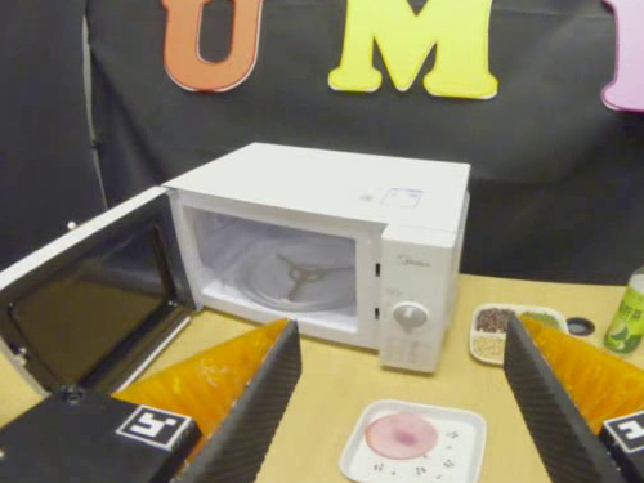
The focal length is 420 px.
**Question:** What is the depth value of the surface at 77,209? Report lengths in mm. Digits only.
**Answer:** 986

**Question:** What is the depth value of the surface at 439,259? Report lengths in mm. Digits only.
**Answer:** 425

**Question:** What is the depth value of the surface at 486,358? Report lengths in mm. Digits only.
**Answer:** 536

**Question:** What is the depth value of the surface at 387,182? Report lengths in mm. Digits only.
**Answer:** 583

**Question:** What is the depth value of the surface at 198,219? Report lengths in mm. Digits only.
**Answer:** 628

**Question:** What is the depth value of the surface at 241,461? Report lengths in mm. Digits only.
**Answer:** 91

